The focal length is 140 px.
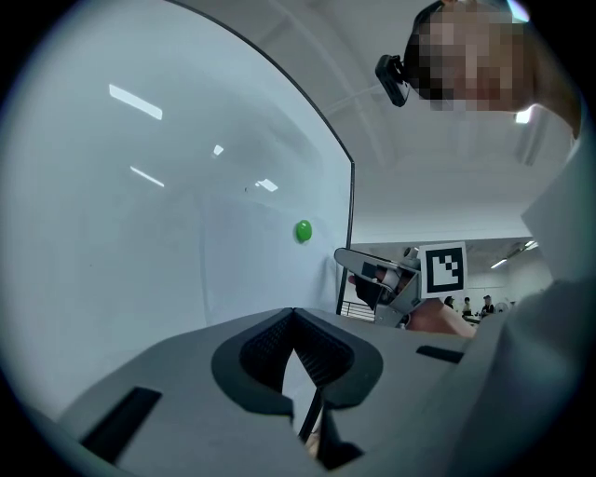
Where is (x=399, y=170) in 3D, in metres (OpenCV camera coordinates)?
(1.942, -1.308, 2.192)

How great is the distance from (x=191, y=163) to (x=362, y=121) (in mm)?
2544

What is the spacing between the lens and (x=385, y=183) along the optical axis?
2280 mm

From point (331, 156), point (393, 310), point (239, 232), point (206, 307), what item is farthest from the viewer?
point (331, 156)

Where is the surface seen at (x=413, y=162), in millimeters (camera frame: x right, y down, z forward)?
(2129, -1387, 1950)

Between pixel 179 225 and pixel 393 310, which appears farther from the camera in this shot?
pixel 393 310

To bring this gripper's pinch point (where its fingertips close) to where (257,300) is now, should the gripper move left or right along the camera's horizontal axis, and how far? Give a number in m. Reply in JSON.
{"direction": "left", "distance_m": 0.052}

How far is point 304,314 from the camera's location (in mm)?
95

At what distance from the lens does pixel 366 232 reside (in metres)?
2.15

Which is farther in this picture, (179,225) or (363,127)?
(363,127)

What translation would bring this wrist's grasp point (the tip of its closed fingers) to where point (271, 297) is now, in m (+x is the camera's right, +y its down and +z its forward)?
(-0.039, 0.018, 0.048)

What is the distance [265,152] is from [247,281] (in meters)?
0.16

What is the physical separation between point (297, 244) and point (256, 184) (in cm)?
9.5

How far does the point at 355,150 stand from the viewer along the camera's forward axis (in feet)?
7.08

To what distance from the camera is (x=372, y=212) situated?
87.69 inches

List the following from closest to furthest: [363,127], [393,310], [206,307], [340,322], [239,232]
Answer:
[340,322], [206,307], [239,232], [393,310], [363,127]

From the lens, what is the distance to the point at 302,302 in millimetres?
197

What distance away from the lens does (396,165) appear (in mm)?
2205

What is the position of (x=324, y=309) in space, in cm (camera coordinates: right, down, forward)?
(4.9, 13.1, 23.8)

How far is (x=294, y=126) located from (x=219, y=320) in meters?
0.30

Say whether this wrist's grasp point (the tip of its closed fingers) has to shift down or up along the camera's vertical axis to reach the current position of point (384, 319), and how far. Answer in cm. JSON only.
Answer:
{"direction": "down", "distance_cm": 6.9}

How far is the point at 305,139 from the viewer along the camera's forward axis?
0.23 metres

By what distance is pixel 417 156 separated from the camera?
1.84 meters

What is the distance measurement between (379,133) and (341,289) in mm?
2605

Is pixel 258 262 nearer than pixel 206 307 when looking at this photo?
No

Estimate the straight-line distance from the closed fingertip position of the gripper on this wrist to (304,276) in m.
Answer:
0.09

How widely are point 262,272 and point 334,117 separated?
8.243 ft
